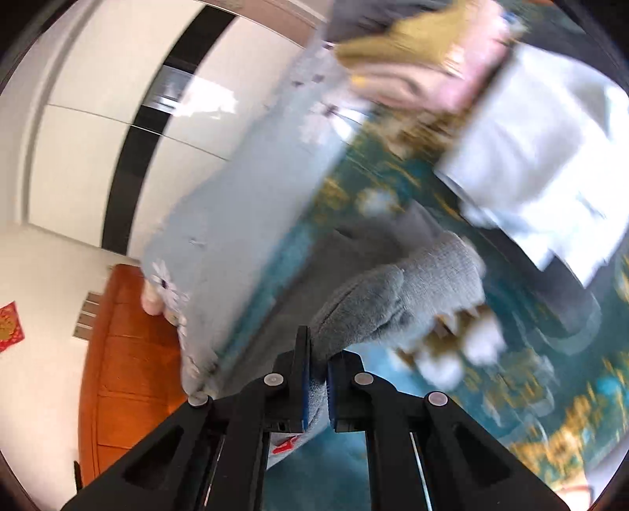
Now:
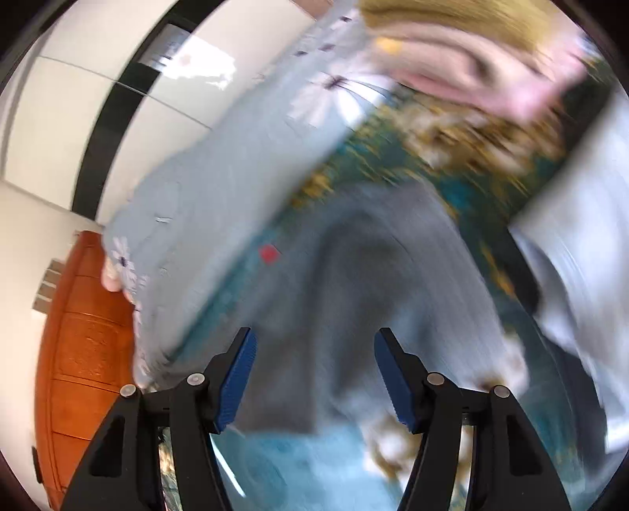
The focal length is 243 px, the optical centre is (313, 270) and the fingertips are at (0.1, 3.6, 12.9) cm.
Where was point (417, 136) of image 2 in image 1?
[390, 139]
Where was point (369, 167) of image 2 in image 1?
[363, 168]
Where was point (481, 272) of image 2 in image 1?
[441, 213]
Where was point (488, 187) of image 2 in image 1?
[437, 161]
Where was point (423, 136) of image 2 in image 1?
[394, 138]
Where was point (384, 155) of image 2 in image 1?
[371, 158]
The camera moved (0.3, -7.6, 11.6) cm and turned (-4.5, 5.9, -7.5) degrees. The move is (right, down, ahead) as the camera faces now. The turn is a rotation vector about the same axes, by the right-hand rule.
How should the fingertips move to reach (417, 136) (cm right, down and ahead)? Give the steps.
Same point in image 1: (390, 139)
Lens distortion: significant, but it mostly cancels in the depth
With the camera's turn undone = (390, 139) rotated by (4.5, -5.9, 7.5) degrees = (384, 128)
Shift in x = 384 - 417 = -33 px
Pixels from centre = 384 - 313 = 71 px
Depth = (focal length * move right - pixels from centre * move ahead) / shift = (243 * 0.3 - 71 * 11.6) / (-33) = (72.9 - 823.6) / (-33) = -750.7 / (-33) = 22.7 cm
Right of the camera ~ 11.8 cm
Down from the camera ~ -15.3 cm
From the fingertips = (right, down, depth) - fingertips = (11.8, -15.3, 22.7) - (0.1, 3.6, 12.9) = (11.7, -18.9, 9.8) cm
Is that point where the fingertips would close? no
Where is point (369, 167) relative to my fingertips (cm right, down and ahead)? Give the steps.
Same point in image 1: (363, 168)
Lens distortion: too large to triangulate
Estimated depth ~ 27.9 cm
Right of the camera ~ 7.1 cm
Down from the camera ~ -12.9 cm
From the fingertips = (right, down, depth) - fingertips = (7.1, -12.9, 27.9) - (0.1, 3.6, 12.9) = (7.0, -16.5, 15.0) cm
Is that point where the fingertips would close? no
